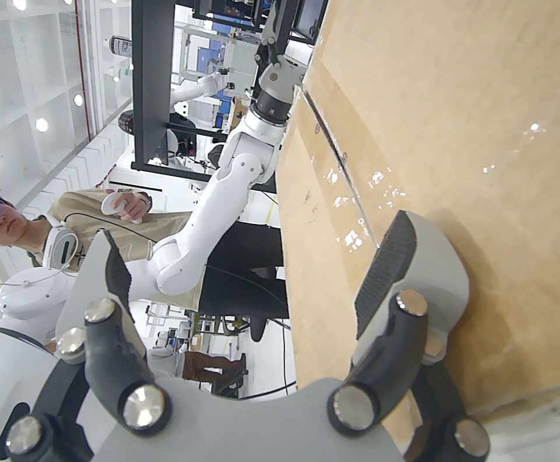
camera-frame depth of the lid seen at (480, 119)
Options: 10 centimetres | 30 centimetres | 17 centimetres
10 centimetres
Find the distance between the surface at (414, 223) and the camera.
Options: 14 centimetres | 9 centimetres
9 centimetres
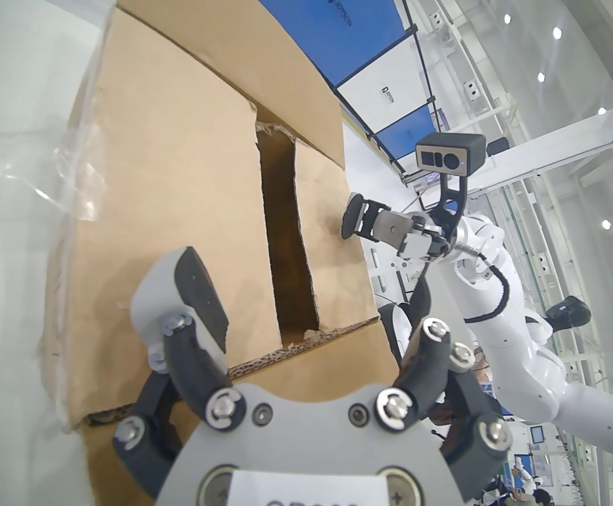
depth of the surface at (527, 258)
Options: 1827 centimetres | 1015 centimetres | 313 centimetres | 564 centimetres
564 centimetres
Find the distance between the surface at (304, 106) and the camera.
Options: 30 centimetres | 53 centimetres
30 centimetres
